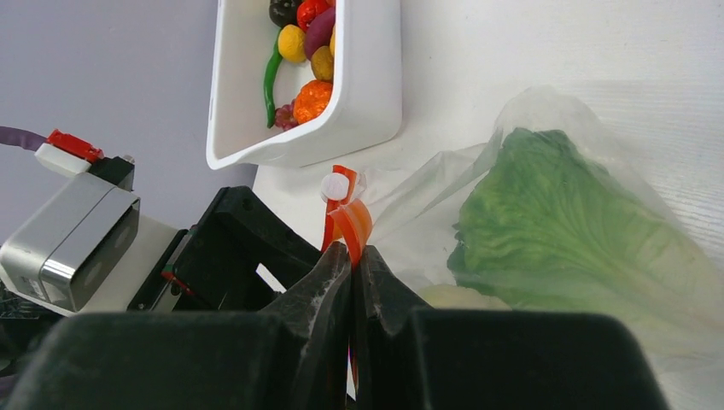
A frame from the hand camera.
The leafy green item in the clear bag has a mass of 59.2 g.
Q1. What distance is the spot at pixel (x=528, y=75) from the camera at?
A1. 391 millimeters.

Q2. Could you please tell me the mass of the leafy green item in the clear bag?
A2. 59.2 g

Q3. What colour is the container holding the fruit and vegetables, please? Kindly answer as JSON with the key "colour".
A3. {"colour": "white"}

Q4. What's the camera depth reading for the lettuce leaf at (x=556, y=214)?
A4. 318 millimeters.

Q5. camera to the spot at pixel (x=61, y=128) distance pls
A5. 566 millimeters.

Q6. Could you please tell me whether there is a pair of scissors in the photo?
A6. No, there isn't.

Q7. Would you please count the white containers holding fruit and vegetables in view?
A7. Just one.

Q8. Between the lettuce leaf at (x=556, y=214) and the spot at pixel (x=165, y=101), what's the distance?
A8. 646 millimeters.

